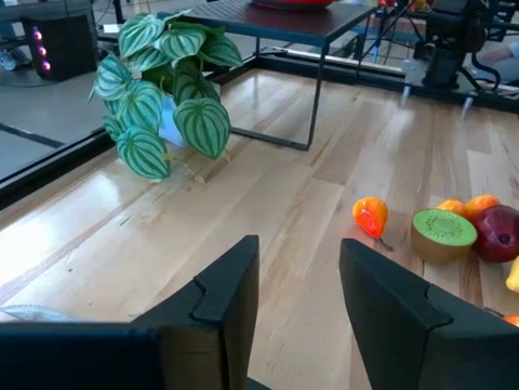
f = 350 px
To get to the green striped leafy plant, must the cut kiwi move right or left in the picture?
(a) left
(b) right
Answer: a
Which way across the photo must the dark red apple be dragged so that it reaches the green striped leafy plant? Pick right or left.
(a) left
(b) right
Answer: a
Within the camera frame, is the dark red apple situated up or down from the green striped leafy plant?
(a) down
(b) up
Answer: a
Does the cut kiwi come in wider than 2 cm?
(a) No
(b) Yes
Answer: b
